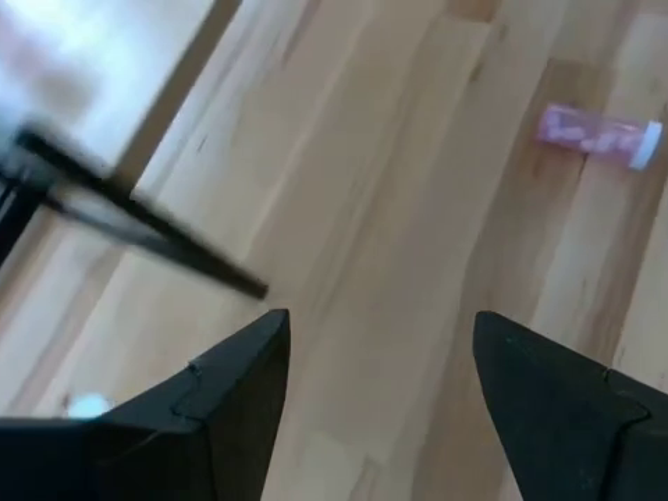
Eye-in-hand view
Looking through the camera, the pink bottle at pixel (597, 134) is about 27 cm away.
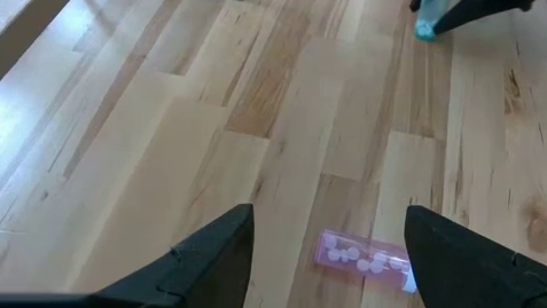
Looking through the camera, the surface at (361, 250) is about 24 cm away.
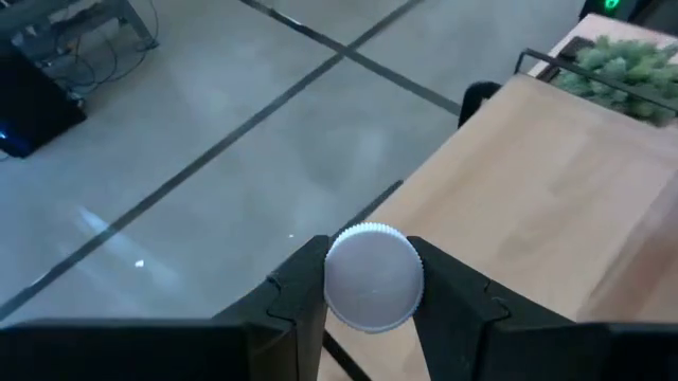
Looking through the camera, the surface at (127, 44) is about 249 cm away.
